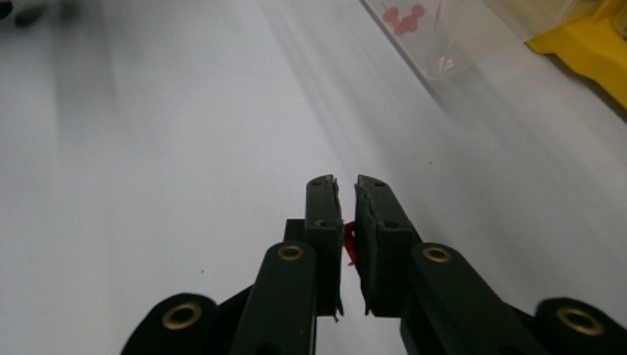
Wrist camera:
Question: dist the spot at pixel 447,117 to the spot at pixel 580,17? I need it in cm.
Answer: approx. 7.7 cm

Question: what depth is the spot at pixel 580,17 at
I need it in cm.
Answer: approx. 15.7 cm

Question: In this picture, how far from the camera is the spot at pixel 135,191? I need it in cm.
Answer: approx. 18.1 cm

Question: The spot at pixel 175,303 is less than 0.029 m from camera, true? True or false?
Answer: false

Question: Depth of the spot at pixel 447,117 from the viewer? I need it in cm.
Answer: approx. 17.3 cm

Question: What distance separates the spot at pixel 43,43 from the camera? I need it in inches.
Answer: approx. 9.6 in

